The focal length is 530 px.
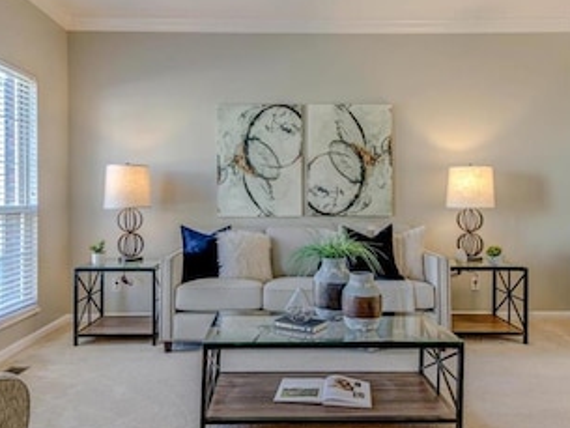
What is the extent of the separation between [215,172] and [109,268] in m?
1.22

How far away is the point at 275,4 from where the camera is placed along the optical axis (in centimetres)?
407

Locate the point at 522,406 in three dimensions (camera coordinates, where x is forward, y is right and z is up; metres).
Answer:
(2.74, 1.22, -0.99)

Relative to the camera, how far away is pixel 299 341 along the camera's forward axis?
7.97 ft

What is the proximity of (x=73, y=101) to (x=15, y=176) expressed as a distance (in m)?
1.04

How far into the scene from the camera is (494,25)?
4460mm

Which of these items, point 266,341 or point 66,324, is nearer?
point 266,341

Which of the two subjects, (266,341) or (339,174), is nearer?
(266,341)

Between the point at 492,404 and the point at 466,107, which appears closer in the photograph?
the point at 492,404

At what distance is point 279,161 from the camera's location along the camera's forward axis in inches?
177

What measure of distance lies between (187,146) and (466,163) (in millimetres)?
2421

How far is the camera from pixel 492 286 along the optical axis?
4508mm

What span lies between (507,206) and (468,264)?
81cm

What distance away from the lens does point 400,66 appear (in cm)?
452

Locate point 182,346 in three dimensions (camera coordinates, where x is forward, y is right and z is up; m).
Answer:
(3.83, -0.74, -0.95)

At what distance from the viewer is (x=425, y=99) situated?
4.53 meters

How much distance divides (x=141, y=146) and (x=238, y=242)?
1.25 metres

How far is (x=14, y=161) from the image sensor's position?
12.2 ft

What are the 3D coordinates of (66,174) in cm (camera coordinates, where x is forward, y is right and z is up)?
(451, -187, 34)

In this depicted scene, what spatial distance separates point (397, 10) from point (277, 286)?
239 cm

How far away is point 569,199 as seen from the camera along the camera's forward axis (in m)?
4.56
